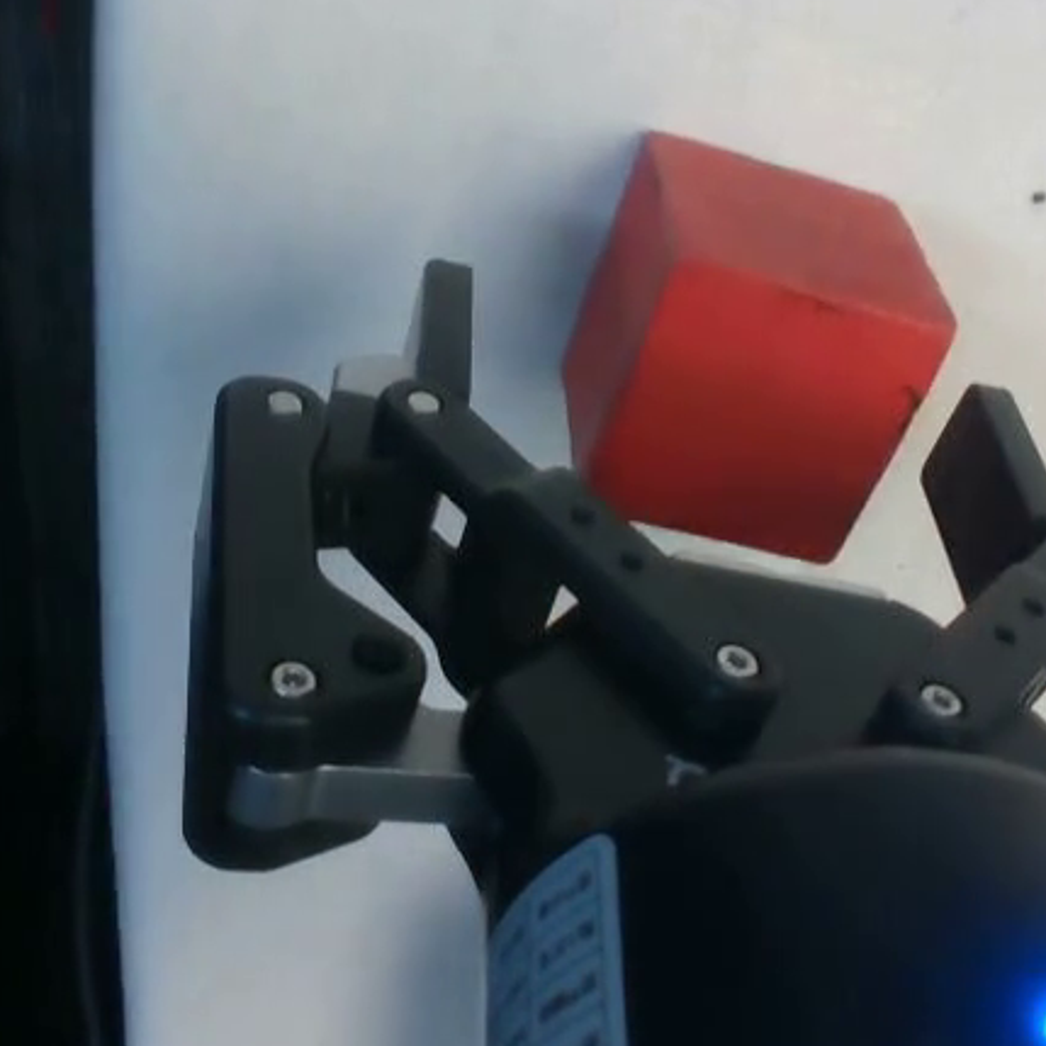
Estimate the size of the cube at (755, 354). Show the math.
Real size: about 6.6 cm
Endpoints: (696, 531), (814, 178)
Size in pixels = sqrt((814 - 696)^2 + (531 - 178)^2) = 372 px
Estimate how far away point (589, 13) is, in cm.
24.6
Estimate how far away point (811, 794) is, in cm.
11.6
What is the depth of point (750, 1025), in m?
0.101
